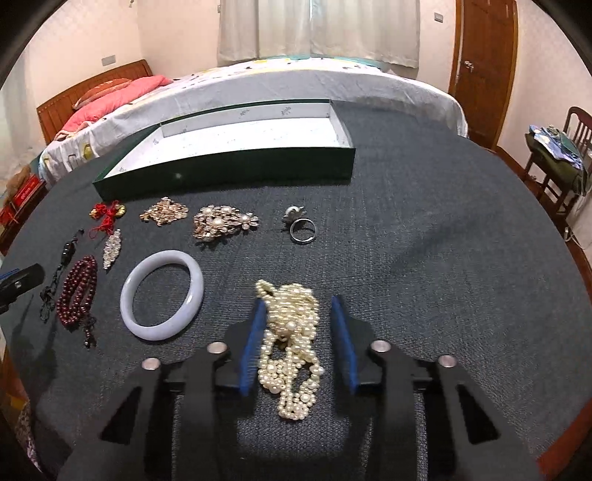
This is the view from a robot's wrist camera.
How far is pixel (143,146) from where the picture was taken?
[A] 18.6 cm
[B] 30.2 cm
B
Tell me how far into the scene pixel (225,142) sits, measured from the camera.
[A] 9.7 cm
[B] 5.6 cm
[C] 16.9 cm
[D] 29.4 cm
D
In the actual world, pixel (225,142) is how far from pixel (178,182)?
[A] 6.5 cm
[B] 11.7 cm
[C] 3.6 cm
B
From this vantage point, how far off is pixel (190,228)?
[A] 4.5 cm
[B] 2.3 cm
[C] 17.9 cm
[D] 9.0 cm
C
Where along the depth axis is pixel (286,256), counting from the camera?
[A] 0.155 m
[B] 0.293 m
A
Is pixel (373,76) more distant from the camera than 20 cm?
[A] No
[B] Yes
B
